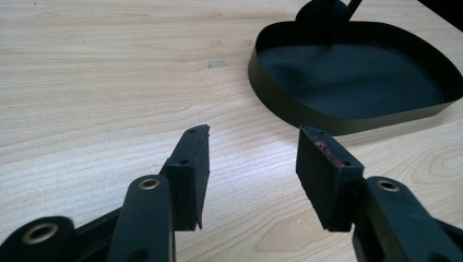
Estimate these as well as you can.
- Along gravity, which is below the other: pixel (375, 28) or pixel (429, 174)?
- Pixel (429, 174).
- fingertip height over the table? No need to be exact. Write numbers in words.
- Eight centimetres.
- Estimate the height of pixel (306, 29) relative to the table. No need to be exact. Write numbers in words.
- Two centimetres.
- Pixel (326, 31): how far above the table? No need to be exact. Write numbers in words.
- Two centimetres.
